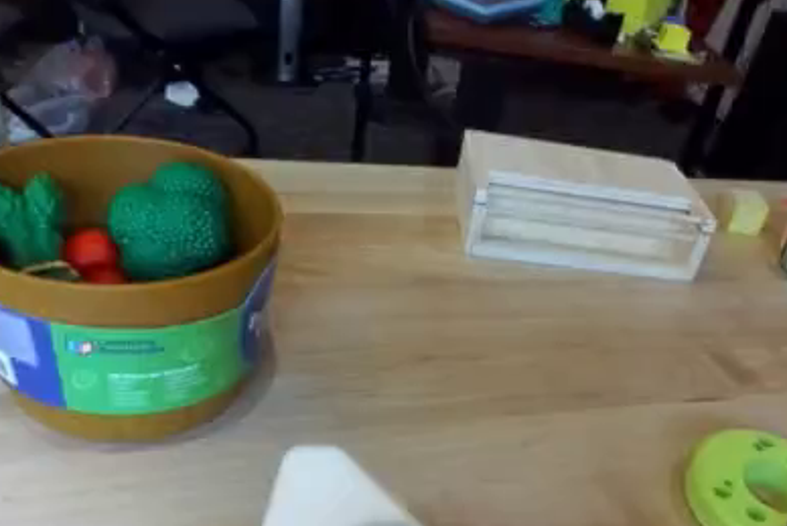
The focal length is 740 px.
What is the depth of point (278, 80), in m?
3.07
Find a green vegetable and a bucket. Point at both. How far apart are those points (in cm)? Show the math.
Green vegetable: pixel (167, 224), depth ≈ 34.4 cm
Bucket: pixel (126, 360), depth ≈ 30.9 cm
Difference in the image plane ≈ 6.3 cm
Depth difference = 34.4 - 30.9 = 3.5 cm
Distance = √(difference in the image plane² + depth difference²) = √(6.3² + 3.5²) = 7.2 cm
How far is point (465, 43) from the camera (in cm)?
139.7
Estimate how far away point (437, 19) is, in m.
1.42
